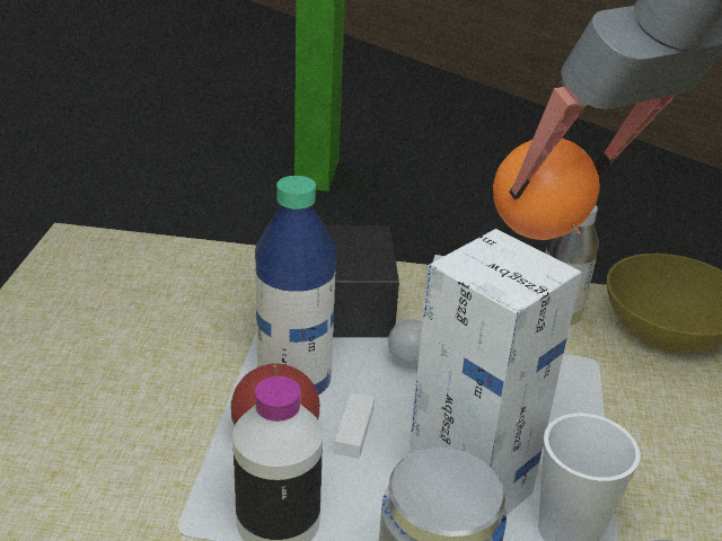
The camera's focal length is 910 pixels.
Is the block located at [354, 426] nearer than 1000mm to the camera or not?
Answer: yes
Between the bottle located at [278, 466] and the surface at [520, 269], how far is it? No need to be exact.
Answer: 204mm
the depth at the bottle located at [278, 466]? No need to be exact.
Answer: 595mm
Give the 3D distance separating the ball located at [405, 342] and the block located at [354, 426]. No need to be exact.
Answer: 100mm
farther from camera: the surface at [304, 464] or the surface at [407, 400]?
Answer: the surface at [407, 400]
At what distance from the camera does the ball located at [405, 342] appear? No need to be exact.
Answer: 797mm
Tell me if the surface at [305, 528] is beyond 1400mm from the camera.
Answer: no
